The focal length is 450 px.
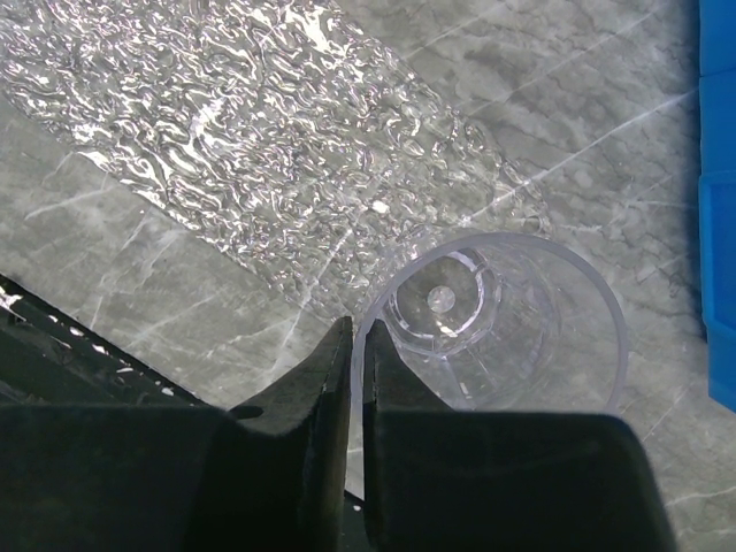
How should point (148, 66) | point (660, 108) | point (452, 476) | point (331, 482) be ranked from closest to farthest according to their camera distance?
1. point (452, 476)
2. point (331, 482)
3. point (148, 66)
4. point (660, 108)

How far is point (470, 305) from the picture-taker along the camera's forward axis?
230 millimetres

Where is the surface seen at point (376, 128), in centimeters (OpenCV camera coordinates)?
(0.0, -6.6, 20.4)

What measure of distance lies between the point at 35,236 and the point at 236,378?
11.3 centimetres

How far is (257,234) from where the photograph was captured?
21.1 centimetres

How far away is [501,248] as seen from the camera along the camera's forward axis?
223 mm

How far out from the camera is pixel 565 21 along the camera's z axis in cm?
19.9

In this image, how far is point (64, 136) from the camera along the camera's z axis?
195mm

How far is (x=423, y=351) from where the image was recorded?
0.23 meters

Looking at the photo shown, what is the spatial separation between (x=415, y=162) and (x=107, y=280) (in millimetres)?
155

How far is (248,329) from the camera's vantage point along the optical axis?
0.22 meters

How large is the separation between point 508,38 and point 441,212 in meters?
0.08

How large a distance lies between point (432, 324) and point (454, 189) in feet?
0.23

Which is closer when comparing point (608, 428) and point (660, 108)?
point (608, 428)

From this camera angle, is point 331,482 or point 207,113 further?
point 207,113

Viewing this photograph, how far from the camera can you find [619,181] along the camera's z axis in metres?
0.22

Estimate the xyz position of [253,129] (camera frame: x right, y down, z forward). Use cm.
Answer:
(-5.4, -6.4, 19.9)

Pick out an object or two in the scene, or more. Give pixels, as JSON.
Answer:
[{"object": "tray", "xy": [722, 265]}, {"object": "clear cup", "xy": [495, 311]}]
